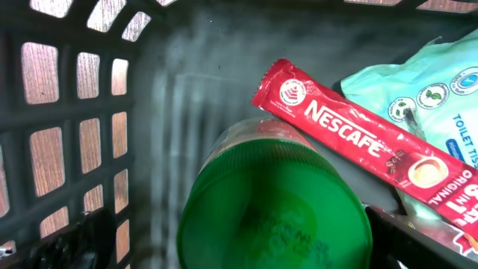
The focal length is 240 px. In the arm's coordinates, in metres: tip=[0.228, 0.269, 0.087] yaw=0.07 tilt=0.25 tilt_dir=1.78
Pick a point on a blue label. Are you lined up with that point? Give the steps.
Blue label: at (452, 145)
Spot straight below the gripper: (237, 220)
Error right in the image ~ 0.114 m
Error up in the image ~ 0.021 m
Image right, in the arm's axes = (cos(yaw), sin(yaw)) = (cos(0.07), sin(0.07)) = (0.998, 0.070)
Image up, in the arm's axes = (-sin(yaw), cos(yaw)) = (-0.070, 0.998)
Move = error right * image right + error up * image up = 0.114 * (0.998, 0.070) + 0.021 * (-0.070, 0.998) = (0.112, 0.029) m
Goal = tip + move = (0.228, 0.269) + (0.112, 0.029) = (0.340, 0.298) m
Length of the move = sqrt(0.112**2 + 0.029**2) = 0.116 m
Lined up (within 0.02 m)? 0.116 >= 0.02, so no
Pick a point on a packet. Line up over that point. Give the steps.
Packet: at (414, 167)
Spot straight below the gripper: (237, 220)
Error right in the image ~ 0.095 m
Error up in the image ~ 0.008 m
Image right, in the arm's axes = (cos(yaw), sin(yaw)) = (cos(0.07), sin(0.07)) = (0.998, 0.070)
Image up, in the arm's axes = (-sin(yaw), cos(yaw)) = (-0.070, 0.998)
Move = error right * image right + error up * image up = 0.095 * (0.998, 0.070) + 0.008 * (-0.070, 0.998) = (0.094, 0.015) m
Goal = tip + move = (0.228, 0.269) + (0.094, 0.015) = (0.322, 0.284) m
Length of the move = sqrt(0.094**2 + 0.015**2) = 0.095 m
Already lined up (within 0.02 m)? 0.095 >= 0.02, so no
